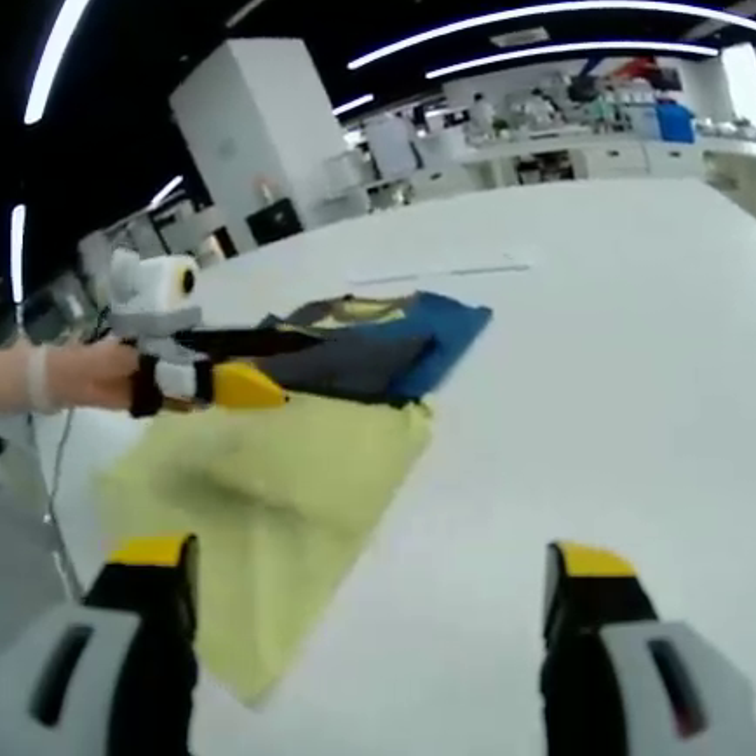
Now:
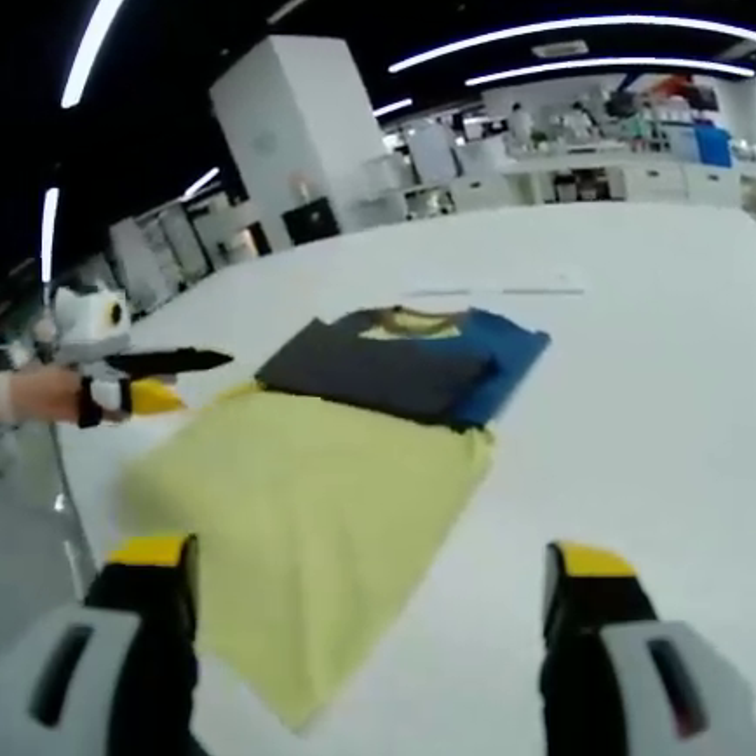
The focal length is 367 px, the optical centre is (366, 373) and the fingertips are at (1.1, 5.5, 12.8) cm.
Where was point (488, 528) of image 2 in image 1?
[427, 499]
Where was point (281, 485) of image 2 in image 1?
[234, 471]
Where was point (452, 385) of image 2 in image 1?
[392, 365]
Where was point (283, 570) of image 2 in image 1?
[235, 550]
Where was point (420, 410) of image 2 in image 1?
[362, 390]
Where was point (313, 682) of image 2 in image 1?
[265, 655]
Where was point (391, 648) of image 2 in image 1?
[337, 619]
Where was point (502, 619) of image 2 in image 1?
[448, 589]
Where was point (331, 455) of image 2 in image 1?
[279, 439]
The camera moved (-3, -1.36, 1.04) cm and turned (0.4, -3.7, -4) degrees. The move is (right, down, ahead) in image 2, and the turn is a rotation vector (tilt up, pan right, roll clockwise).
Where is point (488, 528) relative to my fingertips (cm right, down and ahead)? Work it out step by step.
Same point in image 1: (427, 499)
Lens distortion: too large to triangulate
Depth by eye ≈ 20.4 cm
Right of the camera ≈ 7.5 cm
Down from the camera ≈ 9.6 cm
From the fingertips = (right, down, depth) − fingertips = (7.5, 9.6, 20.4) − (1.1, 5.5, 12.8) = (6.4, 4.1, 7.6) cm
Between the fingers? no
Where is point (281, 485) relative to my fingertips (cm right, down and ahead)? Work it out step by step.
Same point in image 1: (234, 471)
Lens distortion: too large to triangulate
Depth by eye ≈ 29.8 cm
Right of the camera ≈ -7.3 cm
Down from the camera ≈ 9.6 cm
From the fingertips = (right, down, depth) − fingertips = (-7.3, 9.6, 29.8) − (1.1, 5.5, 12.8) = (-8.4, 4.1, 17.0) cm
Between the fingers? no
